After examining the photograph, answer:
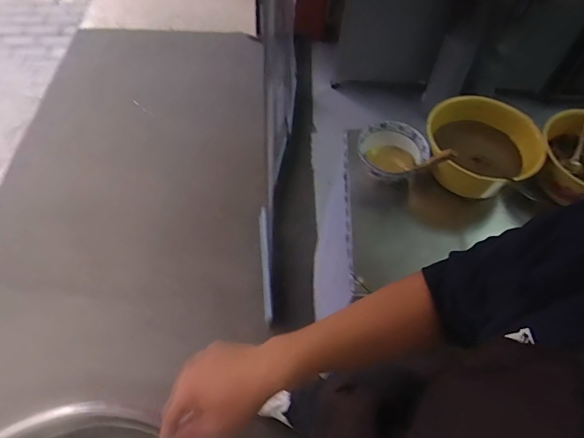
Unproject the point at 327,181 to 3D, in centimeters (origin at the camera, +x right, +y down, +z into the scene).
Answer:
(17.8, -18.8, 215.0)

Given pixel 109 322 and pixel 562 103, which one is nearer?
pixel 109 322

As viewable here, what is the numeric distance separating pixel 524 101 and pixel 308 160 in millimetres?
1027

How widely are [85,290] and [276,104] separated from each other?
3.883 ft

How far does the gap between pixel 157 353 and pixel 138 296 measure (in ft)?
0.754

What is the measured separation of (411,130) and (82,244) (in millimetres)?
1319

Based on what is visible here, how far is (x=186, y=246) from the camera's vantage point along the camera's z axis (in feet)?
5.795

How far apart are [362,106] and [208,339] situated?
58.91 inches

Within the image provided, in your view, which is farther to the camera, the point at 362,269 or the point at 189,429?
the point at 362,269

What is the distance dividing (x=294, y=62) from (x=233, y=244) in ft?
3.606

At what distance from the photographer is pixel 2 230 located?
159.9cm

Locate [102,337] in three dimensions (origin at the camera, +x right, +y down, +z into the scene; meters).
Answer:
(-0.717, 0.449, 1.633)

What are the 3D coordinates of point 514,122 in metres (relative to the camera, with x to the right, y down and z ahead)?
(0.523, -0.227, 1.017)

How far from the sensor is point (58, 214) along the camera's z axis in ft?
5.544

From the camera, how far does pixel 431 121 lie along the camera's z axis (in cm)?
103.3

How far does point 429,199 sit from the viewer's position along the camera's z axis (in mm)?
1039

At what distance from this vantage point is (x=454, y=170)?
944 millimetres

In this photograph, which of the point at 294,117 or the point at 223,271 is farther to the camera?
the point at 294,117

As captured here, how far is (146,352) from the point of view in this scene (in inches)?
64.99

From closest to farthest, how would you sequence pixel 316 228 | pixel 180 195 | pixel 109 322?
pixel 109 322
pixel 180 195
pixel 316 228

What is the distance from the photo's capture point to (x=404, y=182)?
1.036m

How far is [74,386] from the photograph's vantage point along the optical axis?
1.627 m

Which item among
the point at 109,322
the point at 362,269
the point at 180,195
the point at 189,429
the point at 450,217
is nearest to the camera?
the point at 189,429
